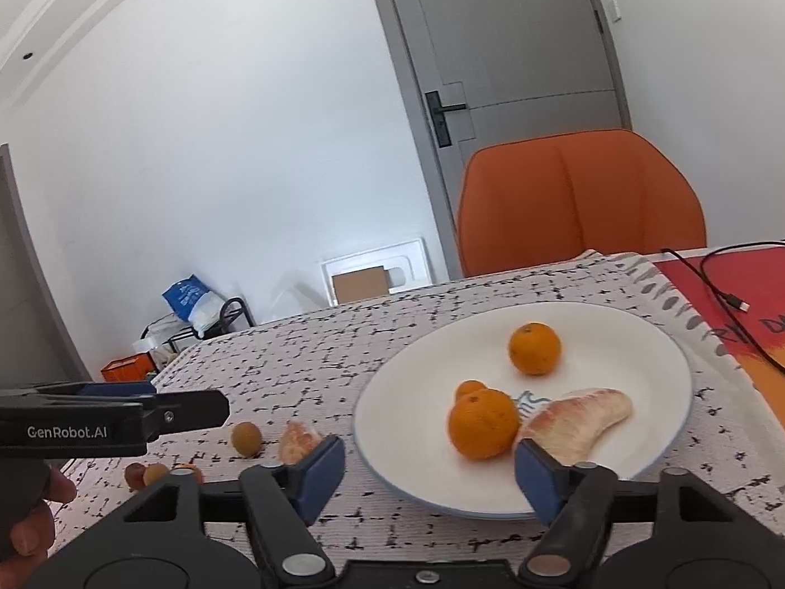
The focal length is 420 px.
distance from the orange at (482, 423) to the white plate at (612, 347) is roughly 0.118 m
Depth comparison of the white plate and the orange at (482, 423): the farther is the white plate.
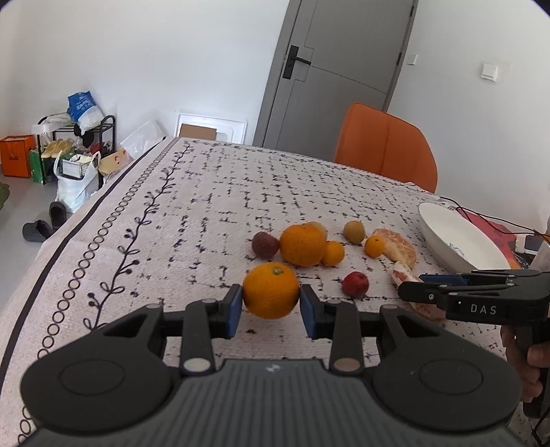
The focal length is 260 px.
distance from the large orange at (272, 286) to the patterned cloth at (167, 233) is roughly 0.130 m
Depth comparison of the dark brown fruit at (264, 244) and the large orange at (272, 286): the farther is the dark brown fruit.
